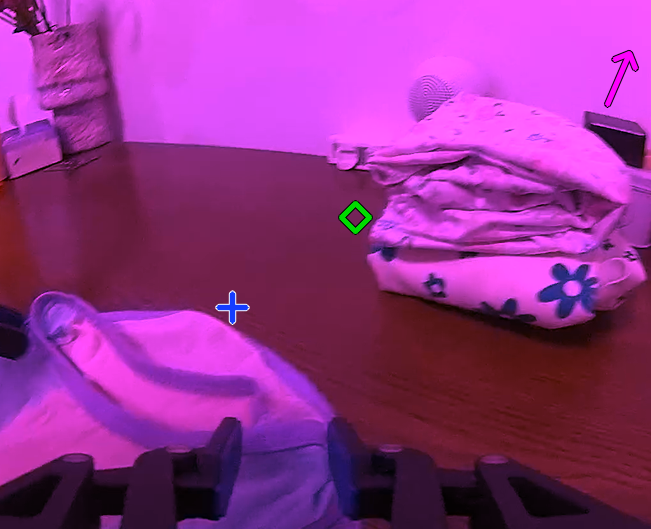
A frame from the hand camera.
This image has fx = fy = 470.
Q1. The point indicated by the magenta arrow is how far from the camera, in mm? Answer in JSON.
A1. {"result_mm": 342}

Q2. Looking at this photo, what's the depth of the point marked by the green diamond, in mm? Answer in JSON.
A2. {"result_mm": 406}

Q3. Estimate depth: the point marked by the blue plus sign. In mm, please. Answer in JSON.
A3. {"result_mm": 290}

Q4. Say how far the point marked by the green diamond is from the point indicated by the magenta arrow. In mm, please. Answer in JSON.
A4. {"result_mm": 310}

